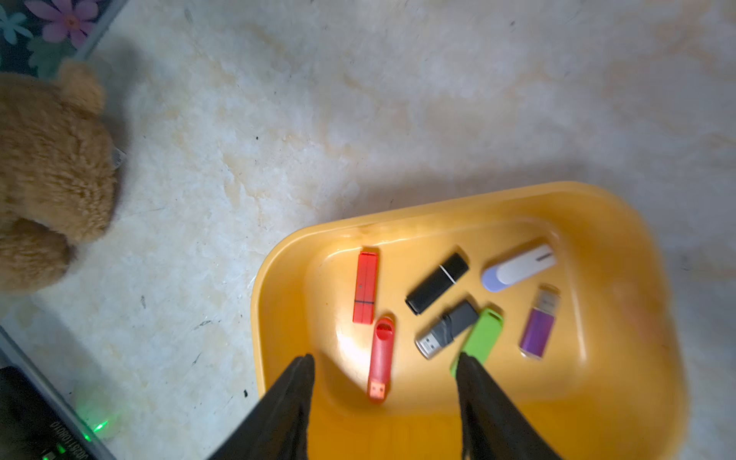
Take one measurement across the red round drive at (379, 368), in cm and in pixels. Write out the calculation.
Actual span ≈ 6.4 cm
Edge pixels: (376, 399), (386, 316)
Apparent span = √((386 - 376)² + (399 - 316)²) = 84 px
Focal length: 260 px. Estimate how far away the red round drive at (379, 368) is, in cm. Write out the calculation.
Distance from the camera = focal length × actual span / apparent span = 260 × 6.4 / 84 = 19.8 cm
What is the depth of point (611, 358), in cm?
17.9
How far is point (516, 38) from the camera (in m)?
0.211
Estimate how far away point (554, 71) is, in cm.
20.8
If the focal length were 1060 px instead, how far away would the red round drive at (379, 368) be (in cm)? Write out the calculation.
Distance from the camera = focal length × actual span / apparent span = 1060 × 6.4 / 84 = 80.8 cm
